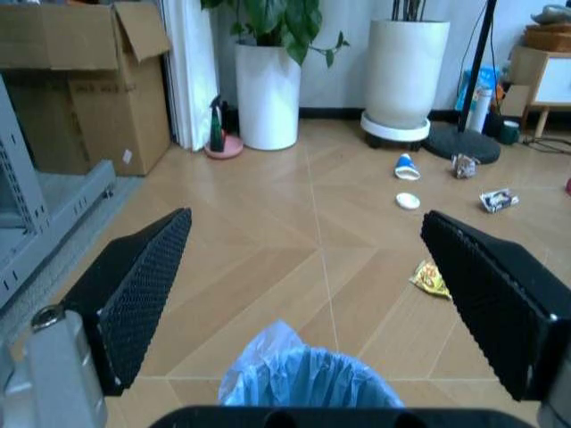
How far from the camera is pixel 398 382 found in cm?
63.8

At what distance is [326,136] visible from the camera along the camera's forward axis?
1768 millimetres

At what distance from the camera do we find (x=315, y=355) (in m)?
0.399

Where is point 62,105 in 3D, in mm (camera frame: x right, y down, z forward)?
(-920, -346, 1197)

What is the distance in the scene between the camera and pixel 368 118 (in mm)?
1662

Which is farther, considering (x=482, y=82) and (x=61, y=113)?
(x=482, y=82)

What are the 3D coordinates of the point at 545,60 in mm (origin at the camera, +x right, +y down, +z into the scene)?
(1492, -663, 1628)

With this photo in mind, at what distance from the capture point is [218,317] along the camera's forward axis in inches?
29.83

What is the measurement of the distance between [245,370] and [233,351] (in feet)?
1.065

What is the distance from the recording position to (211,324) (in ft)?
2.442

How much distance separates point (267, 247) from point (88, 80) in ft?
2.947

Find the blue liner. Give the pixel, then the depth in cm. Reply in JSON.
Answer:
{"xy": [303, 375], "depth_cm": 40.6}

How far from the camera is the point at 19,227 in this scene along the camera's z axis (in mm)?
827

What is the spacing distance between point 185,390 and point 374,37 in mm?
1489

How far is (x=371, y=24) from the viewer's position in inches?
59.43

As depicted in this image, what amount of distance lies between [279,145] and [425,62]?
2.607 feet

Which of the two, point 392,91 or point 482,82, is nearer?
point 392,91

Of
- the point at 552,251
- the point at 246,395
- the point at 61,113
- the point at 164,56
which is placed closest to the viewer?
the point at 246,395
